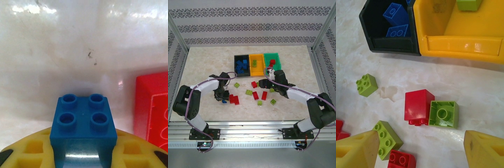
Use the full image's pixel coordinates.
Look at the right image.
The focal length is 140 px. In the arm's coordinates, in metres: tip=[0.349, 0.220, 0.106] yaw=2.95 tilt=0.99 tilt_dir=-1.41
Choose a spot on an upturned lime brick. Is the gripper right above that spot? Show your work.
Upturned lime brick: pixel (443, 114)
Where the gripper would land: (456, 143)
Gap right in the image: about -0.010 m
Gap up in the image: about 0.036 m
Image right, in the arm's axes = (cos(yaw), sin(yaw)) = (cos(2.95), sin(2.95)) = (-0.982, 0.190)
Image up, in the arm's axes = (-sin(yaw), cos(yaw)) = (-0.190, -0.982)
Move = gap right * image right + gap up * image up = -0.010 * (-0.982, 0.190) + 0.036 * (-0.190, -0.982) = (0.003, -0.037) m
Goal = tip + move = (0.349, 0.220) + (0.003, -0.037) = (0.352, 0.183) m
Length of the move = sqrt(0.003^2 + (-0.037)^2) = 0.037 m
Lined up (within 0.02 m)? 0.037 >= 0.02, so no
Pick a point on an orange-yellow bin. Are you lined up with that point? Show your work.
Orange-yellow bin: pixel (464, 45)
Where the gripper would land: (456, 143)
Gap right in the image: about 0.033 m
Gap up in the image: about 0.107 m
Image right, in the arm's axes = (cos(yaw), sin(yaw)) = (cos(2.95), sin(2.95)) = (-0.982, 0.190)
Image up, in the arm's axes = (-sin(yaw), cos(yaw)) = (-0.190, -0.982)
Move = gap right * image right + gap up * image up = 0.033 * (-0.982, 0.190) + 0.107 * (-0.190, -0.982) = (-0.053, -0.099) m
Goal = tip + move = (0.349, 0.220) + (-0.053, -0.099) = (0.296, 0.121) m
Length of the move = sqrt((-0.053)^2 + (-0.099)^2) = 0.112 m
Lined up (within 0.02 m)? 0.112 >= 0.02, so no
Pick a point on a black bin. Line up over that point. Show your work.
Black bin: pixel (392, 45)
Where the gripper would land: (456, 143)
Gap right in the image: about -0.079 m
Gap up in the image: about 0.157 m
Image right, in the arm's axes = (cos(yaw), sin(yaw)) = (cos(2.95), sin(2.95)) = (-0.982, 0.190)
Image up, in the arm's axes = (-sin(yaw), cos(yaw)) = (-0.190, -0.982)
Move = gap right * image right + gap up * image up = -0.079 * (-0.982, 0.190) + 0.157 * (-0.190, -0.982) = (0.048, -0.169) m
Goal = tip + move = (0.349, 0.220) + (0.048, -0.169) = (0.397, 0.051) m
Length of the move = sqrt(0.048^2 + (-0.169)^2) = 0.176 m
Already lined up (within 0.02 m)? 0.176 >= 0.02, so no
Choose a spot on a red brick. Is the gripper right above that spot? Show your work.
Red brick: pixel (417, 105)
Where the gripper would land: (456, 143)
Gap right in the image: about -0.036 m
Gap up in the image: about 0.046 m
Image right, in the arm's axes = (cos(yaw), sin(yaw)) = (cos(2.95), sin(2.95)) = (-0.982, 0.190)
Image up, in the arm's axes = (-sin(yaw), cos(yaw)) = (-0.190, -0.982)
Move = gap right * image right + gap up * image up = -0.036 * (-0.982, 0.190) + 0.046 * (-0.190, -0.982) = (0.027, -0.052) m
Goal = tip + move = (0.349, 0.220) + (0.027, -0.052) = (0.376, 0.168) m
Length of the move = sqrt(0.027^2 + (-0.052)^2) = 0.059 m
Lined up (within 0.02 m)? 0.059 >= 0.02, so no
